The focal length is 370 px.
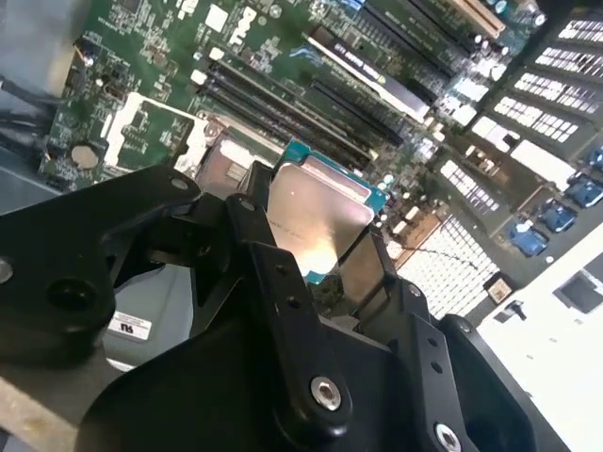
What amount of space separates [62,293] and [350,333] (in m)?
0.06

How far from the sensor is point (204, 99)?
0.943ft

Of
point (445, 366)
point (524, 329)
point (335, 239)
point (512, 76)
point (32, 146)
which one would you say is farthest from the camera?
point (524, 329)

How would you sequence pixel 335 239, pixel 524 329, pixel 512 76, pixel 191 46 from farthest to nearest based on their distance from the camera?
pixel 524 329, pixel 512 76, pixel 191 46, pixel 335 239

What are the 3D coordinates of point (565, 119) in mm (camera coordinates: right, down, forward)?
(166, -66, 230)

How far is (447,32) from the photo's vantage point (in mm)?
267

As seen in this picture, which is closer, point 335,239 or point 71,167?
point 335,239

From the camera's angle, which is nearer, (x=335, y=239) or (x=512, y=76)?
(x=335, y=239)

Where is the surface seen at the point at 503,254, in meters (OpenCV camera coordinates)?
(0.135, 0.020, 0.246)

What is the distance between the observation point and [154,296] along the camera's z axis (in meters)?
0.29

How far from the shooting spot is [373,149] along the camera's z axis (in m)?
0.31

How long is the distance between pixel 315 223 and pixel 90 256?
88 mm

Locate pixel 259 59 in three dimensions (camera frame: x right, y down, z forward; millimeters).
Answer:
(-31, -123, 276)

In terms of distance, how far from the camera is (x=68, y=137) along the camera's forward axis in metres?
0.30

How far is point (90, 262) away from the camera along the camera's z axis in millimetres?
68

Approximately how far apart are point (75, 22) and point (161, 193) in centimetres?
25.7

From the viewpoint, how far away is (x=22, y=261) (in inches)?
2.43

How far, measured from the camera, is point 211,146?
304mm

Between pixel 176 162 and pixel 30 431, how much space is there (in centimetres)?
26.8

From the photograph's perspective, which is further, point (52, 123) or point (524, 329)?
point (524, 329)

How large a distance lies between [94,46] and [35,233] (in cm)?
25.4

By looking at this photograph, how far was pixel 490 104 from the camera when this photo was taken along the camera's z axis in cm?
30.0

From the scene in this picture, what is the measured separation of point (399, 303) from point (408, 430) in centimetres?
4.4
